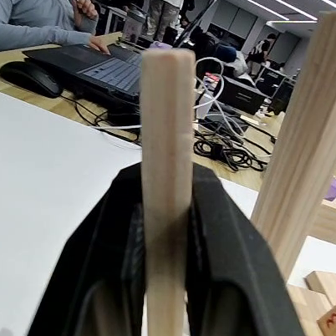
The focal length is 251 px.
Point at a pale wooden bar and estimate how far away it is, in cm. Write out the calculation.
Location: (167, 113)
Opposite edges: (143, 201), (189, 202)
Size in pixels = √((189 − 143)² + (202 − 201)²) = 46 px
Physical size ≈ 1.2 cm
Depth = focal length × physical size ÷ size in pixels = 251 × 1.2 ÷ 46 = 6.5 cm
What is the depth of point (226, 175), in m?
0.51
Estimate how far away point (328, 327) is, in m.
0.23
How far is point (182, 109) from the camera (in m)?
0.06
